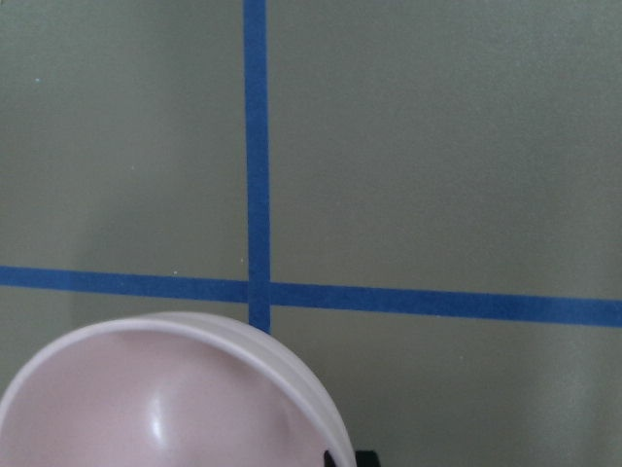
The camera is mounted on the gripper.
How far is the point at [301, 209] from me, looking through this camera?
Answer:
186 millimetres.
dist the point at [84, 446] to the point at [301, 209]?
Answer:
128 millimetres.
What's the distance from my viewpoint to the point at [51, 301]?
Answer:
215 millimetres.
What's the length of the vector from the point at [45, 327] to the point at [252, 428]?
Answer:
114 millimetres.
How far does the camera sit from the point at [252, 428]?
Answer:
189 millimetres.
Work out how far the point at [234, 171] is from the camera's viewpoint.
Answer:
191 millimetres.
